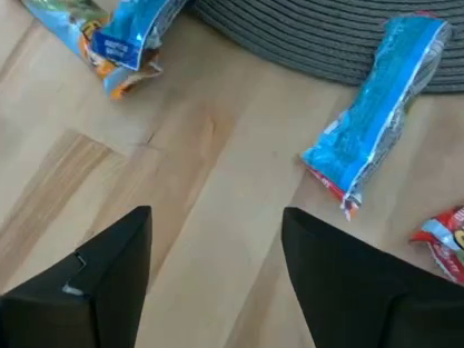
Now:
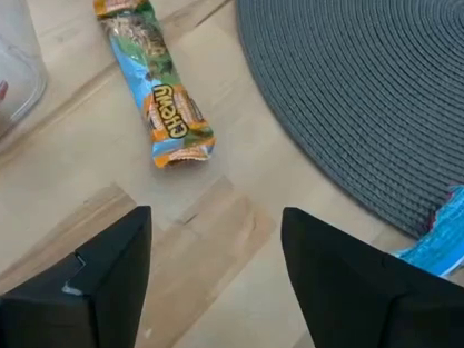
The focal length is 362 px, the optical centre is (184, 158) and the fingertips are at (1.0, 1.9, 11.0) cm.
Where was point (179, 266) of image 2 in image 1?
[152, 185]
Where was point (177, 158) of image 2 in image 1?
[130, 83]
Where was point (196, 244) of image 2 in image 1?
[162, 159]
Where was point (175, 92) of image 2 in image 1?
[103, 23]
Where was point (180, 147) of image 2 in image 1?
[130, 72]
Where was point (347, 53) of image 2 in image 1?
out of view
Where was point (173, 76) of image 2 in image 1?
[95, 10]
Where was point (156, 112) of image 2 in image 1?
[94, 50]
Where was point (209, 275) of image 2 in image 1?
[181, 185]
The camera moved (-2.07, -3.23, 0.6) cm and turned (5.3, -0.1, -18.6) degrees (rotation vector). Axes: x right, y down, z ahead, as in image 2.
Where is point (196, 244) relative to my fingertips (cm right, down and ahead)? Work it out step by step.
Same point in image 1: (162, 159)
Lens distortion: small
Without the rotation = (162, 159) rotated by (-5.3, 0.1, 18.6) degrees = (158, 185)
Parallax in y = 185 - 244 = -59 px
Pixels from centre = 185 - 158 = 27 px
Depth = (focal length · move down - pixels from centre · move ahead) / parallax = (362 · (-3.23) - 27 · 0.6) / (-59) = (-1169.26 - 16.2) / (-59) = -1185.46 / (-59) = 20.1 cm
Right of the camera = (x - centre x) · depth / focal length = (196 - 184) · 20.1 / 362 = 0.7 cm
Down from the camera = (y - centre y) · depth / focal length = (244 - 158) · 20.1 / 362 = 4.8 cm
From the fingertips = (right, down, depth) - fingertips = (0.7, 4.8, 20.1) - (1.0, 1.9, 11.0) = (-0.3, 2.9, 9.1) cm
Between the fingers? no
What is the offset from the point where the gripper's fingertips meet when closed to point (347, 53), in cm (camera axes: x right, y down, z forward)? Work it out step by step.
Same point in image 1: out of view, so can't triangulate
Depth ≈ 25.0 cm
Right of the camera ≈ 11.4 cm
Down from the camera ≈ -7.3 cm
From the fingertips = (right, down, depth) - fingertips = (11.4, -7.3, 25.0) - (1.0, 1.9, 11.0) = (10.4, -9.2, 14.0) cm
Between the fingers? no
